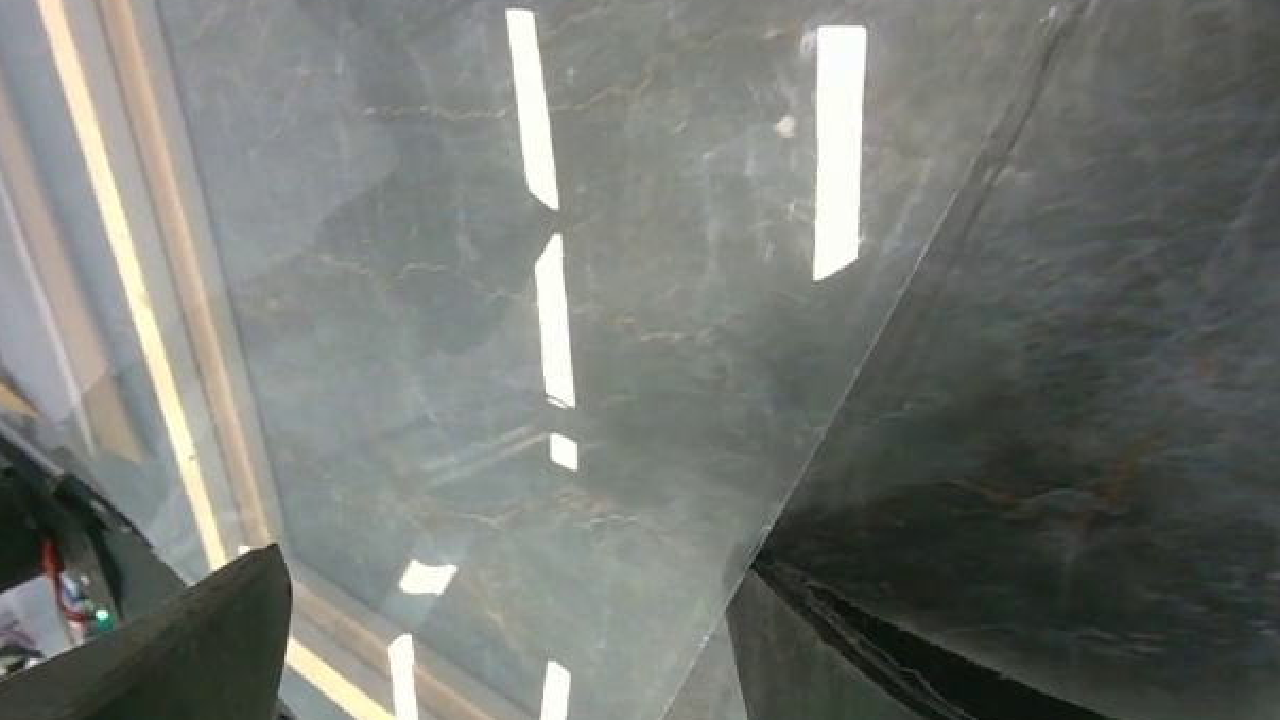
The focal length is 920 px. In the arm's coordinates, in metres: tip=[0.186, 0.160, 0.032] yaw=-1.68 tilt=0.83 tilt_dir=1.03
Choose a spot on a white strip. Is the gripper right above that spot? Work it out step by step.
White strip: pixel (837, 37)
Spot straight below the gripper: (621, 494)
Offset right in the image ≈ 0.029 m
Offset up in the image ≈ 0.079 m
Image right, in the arm's axes = (cos(yaw), sin(yaw)) = (cos(-1.68), sin(-1.68)) = (-0.109, -0.994)
Image up, in the arm's axes = (-sin(yaw), cos(yaw)) = (0.994, -0.109)
Move = offset right · image right + offset up · image up = 0.029 · (-0.109, -0.994) + 0.079 · (0.994, -0.109) = (0.075, -0.037) m
New position = tip + move = (0.186, 0.160) + (0.075, -0.037) = (0.261, 0.123) m
Distance to move = √(0.075² + (-0.037)²) = 0.084 m
Lined up (within 0.02 m)? 0.084 ≥ 0.02, so no
